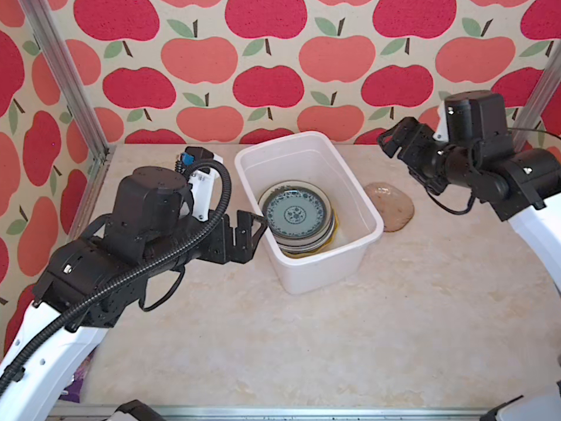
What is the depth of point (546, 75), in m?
1.063
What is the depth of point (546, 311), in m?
0.938
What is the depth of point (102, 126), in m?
1.219
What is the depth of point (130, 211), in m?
0.435
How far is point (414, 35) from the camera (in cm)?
101.7
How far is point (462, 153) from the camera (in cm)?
56.7
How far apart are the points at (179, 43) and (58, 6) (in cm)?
26.5
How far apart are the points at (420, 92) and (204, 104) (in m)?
0.580
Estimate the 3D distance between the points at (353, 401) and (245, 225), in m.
0.480
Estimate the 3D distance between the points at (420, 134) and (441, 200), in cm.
54.8
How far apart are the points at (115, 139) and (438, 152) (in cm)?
96.7
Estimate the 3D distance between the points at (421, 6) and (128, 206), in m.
0.826
